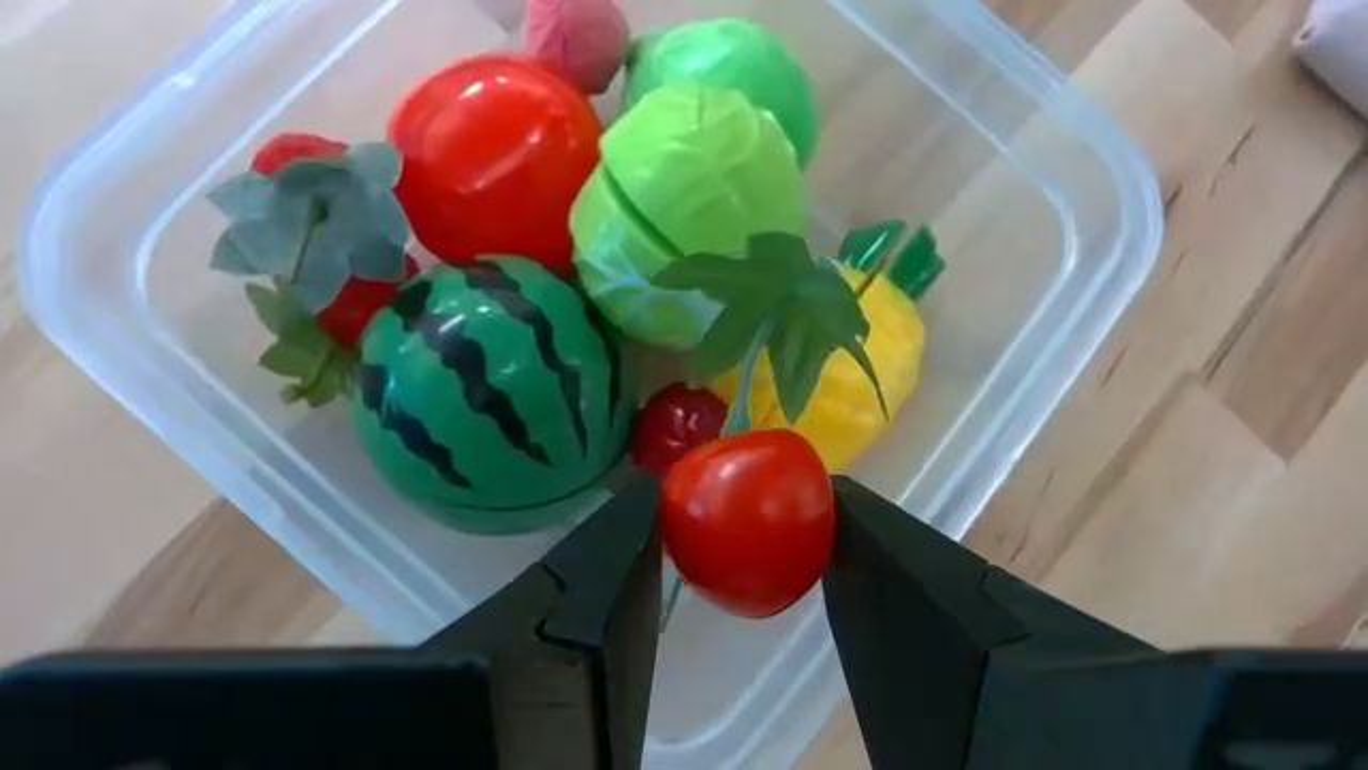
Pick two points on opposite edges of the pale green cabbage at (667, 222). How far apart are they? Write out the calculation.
Real size ≈ 4.9 cm
Edge pixels: (592, 298), (772, 118)
Apparent size = √((772 − 592)² + (298 − 118)²) = 255 px
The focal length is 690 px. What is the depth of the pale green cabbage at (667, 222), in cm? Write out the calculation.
Depth = focal length × real size / apparent size = 690 × 4.9 / 255 = 13.3 cm
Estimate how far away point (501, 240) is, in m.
0.156
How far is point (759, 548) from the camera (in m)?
0.089
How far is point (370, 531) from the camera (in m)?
0.185
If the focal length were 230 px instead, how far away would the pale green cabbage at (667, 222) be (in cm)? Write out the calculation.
Depth = focal length × real size / apparent size = 230 × 4.9 / 255 = 4.4 cm
